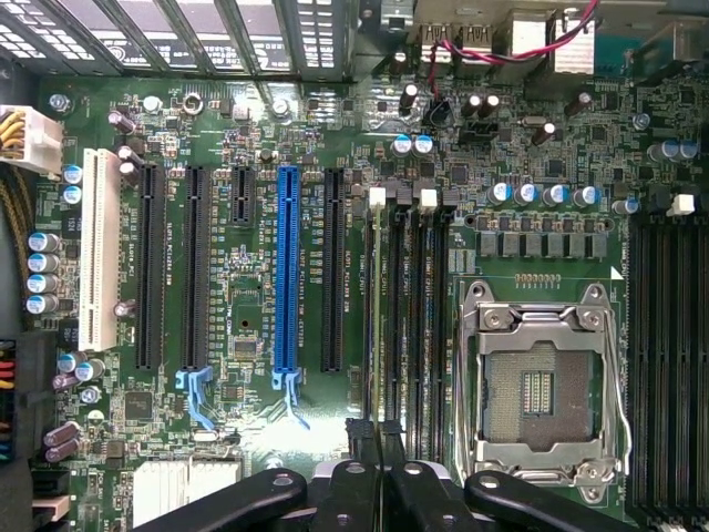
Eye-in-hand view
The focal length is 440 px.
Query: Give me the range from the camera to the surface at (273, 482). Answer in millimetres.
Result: 91 mm
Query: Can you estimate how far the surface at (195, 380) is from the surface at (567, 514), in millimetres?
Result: 150 mm
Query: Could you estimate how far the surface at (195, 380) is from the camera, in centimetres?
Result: 18.6 cm
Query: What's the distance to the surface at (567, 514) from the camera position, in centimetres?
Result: 8.3 cm
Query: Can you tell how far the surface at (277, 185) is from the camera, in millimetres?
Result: 200 mm
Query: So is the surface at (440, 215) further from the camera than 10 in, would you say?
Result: no
